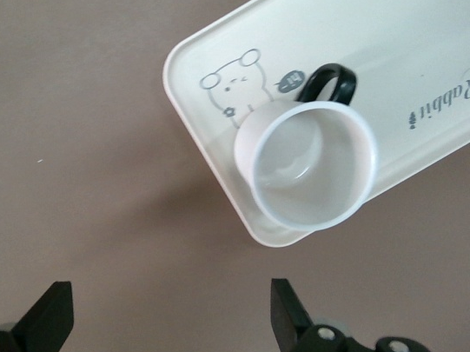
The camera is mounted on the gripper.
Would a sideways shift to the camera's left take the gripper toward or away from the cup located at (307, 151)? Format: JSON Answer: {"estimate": "away from"}
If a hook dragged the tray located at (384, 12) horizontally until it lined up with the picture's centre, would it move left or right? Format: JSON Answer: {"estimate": "left"}
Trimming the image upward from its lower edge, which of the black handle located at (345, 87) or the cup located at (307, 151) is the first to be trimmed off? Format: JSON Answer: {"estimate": "the cup"}
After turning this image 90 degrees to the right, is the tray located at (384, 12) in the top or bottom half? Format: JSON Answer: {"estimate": "bottom"}
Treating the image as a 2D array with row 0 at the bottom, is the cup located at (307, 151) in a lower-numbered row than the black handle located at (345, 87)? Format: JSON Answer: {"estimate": "yes"}
